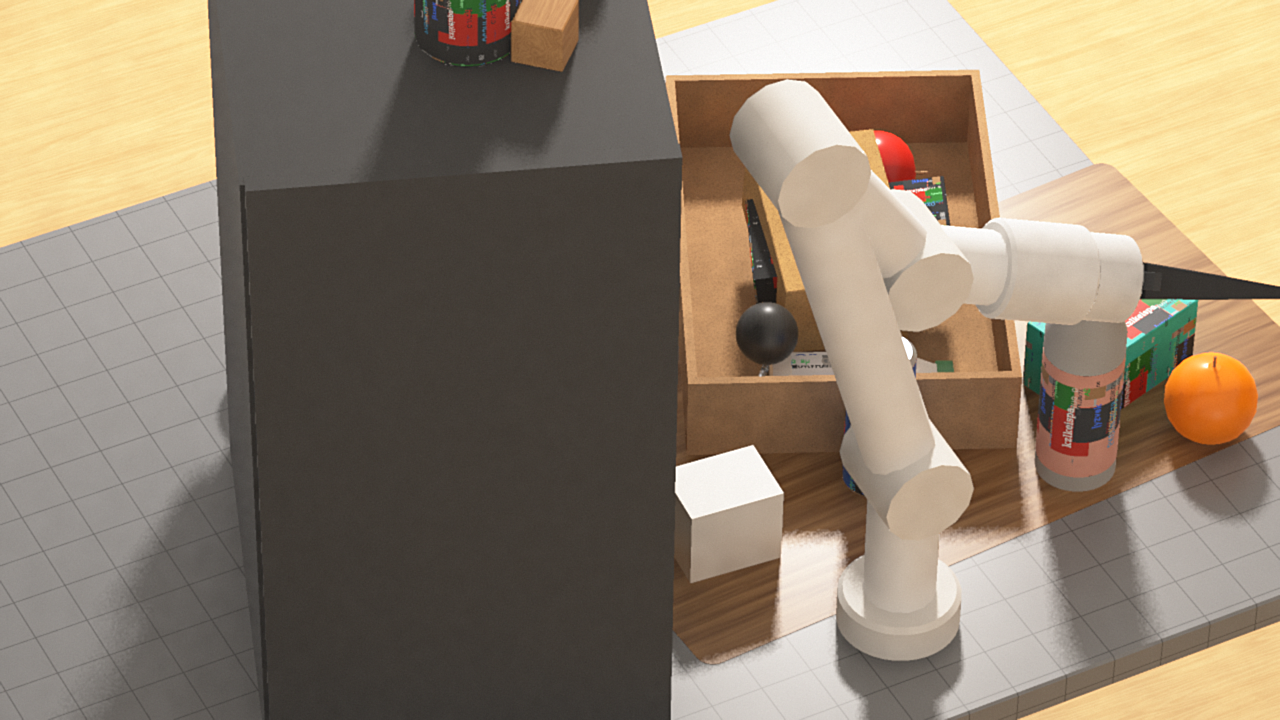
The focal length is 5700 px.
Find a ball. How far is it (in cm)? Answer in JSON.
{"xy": [766, 333], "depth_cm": 444.3}
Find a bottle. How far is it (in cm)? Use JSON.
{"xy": [1080, 403], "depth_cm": 438.3}
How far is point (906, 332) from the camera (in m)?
4.535
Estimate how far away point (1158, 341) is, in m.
4.503
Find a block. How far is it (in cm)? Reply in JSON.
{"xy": [545, 33], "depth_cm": 392.5}
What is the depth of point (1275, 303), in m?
5.606
